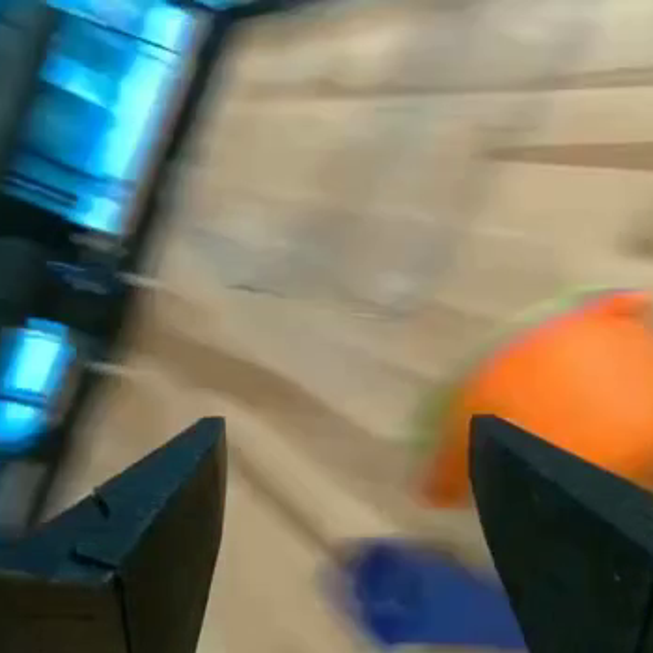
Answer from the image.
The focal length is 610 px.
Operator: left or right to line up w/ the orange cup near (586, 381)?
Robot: right
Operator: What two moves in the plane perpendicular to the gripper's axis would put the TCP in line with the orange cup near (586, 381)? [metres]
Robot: right by 0.091, then down by 0.033
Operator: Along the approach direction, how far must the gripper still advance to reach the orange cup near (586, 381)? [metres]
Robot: 0.097
